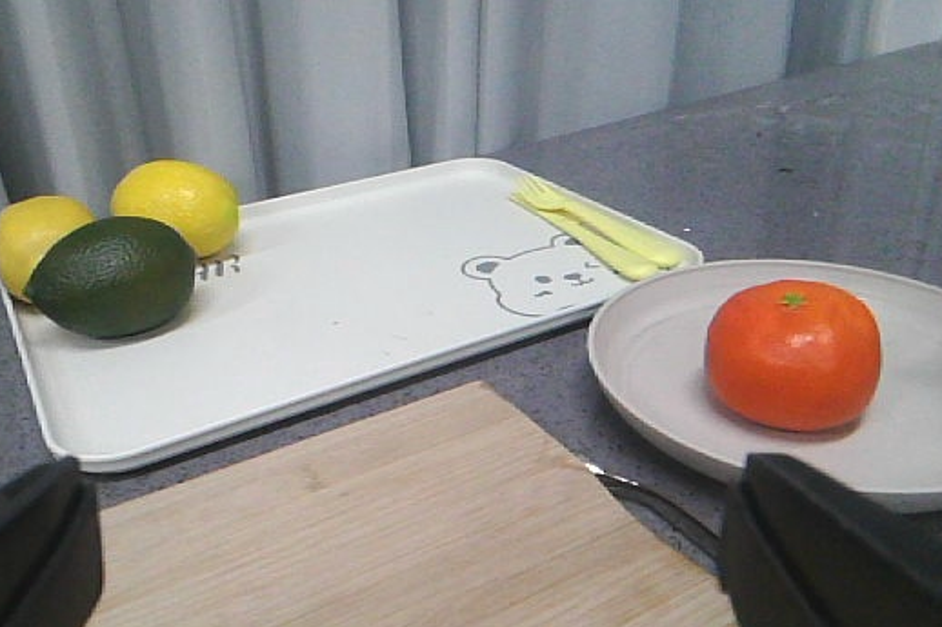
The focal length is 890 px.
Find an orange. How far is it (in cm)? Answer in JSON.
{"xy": [793, 346], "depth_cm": 37.5}
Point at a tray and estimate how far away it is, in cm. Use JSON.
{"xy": [353, 288], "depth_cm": 52.7}
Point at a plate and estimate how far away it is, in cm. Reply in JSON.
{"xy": [913, 455], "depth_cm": 38.0}
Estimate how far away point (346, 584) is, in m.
0.303
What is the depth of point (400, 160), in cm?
70.9
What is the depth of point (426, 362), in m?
0.440
